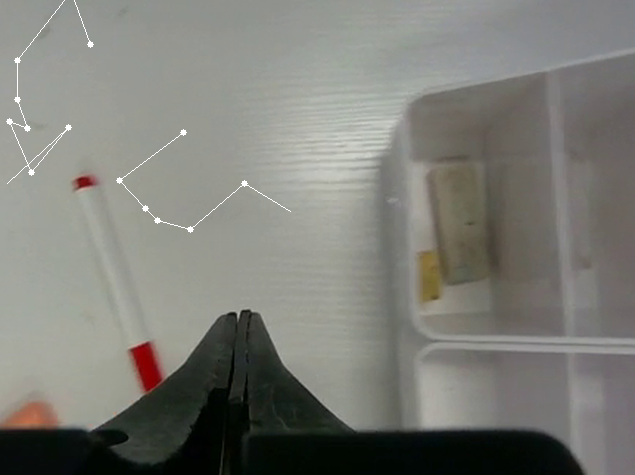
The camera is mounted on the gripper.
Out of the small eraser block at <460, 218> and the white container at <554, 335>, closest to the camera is the white container.
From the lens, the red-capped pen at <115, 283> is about twenty-nine centimetres away.
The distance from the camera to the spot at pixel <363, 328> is twenty-nine centimetres.
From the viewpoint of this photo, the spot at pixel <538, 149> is twenty-one centimetres away.
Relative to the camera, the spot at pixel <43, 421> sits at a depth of twenty-nine centimetres.
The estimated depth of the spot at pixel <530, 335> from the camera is twenty-one centimetres.
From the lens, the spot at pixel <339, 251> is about twenty-nine centimetres away.
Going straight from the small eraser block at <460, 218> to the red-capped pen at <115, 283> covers eighteen centimetres.
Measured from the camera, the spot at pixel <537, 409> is twenty-nine centimetres away.
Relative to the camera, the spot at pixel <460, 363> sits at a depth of twenty-nine centimetres.
